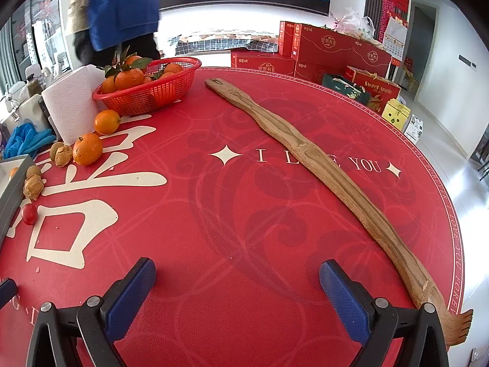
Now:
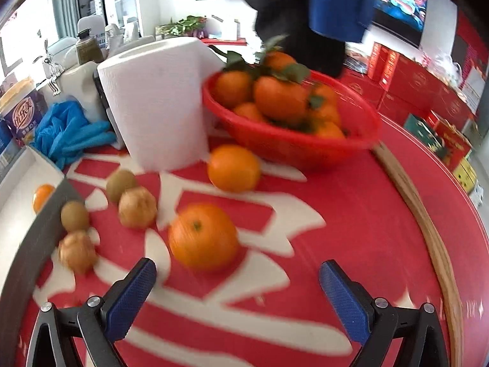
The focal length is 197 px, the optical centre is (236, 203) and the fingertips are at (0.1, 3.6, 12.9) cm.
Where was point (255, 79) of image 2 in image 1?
[116, 75]
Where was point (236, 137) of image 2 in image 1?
[111, 109]
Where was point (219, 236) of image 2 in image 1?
[89, 141]
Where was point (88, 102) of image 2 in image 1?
[37, 119]
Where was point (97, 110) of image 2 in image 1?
[43, 123]
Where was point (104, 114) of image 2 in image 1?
[47, 123]
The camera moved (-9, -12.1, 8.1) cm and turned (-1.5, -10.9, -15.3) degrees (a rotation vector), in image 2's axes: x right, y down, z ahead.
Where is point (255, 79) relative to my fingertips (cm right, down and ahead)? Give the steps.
In image 1: (116, 75)
Lens distortion: too large to triangulate
Estimated depth ≈ 13.8 cm
Right of the camera ≈ 1.5 cm
Down from the camera ≈ -10.2 cm
Offset = (right, down, depth) - fingertips = (1.5, -10.2, 13.8) - (0.1, 3.6, 12.9) = (1.4, -13.8, 0.9) cm
Between the fingers? no
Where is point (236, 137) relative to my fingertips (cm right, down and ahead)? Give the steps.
In image 1: (111, 109)
Lens distortion: too large to triangulate
Estimated depth ≈ 14.8 cm
Right of the camera ≈ 0.0 cm
Down from the camera ≈ -5.2 cm
Offset = (right, down, depth) - fingertips = (0.0, -5.2, 14.8) - (0.1, 3.6, 12.9) = (-0.1, -8.8, 1.9) cm
Between the fingers? no
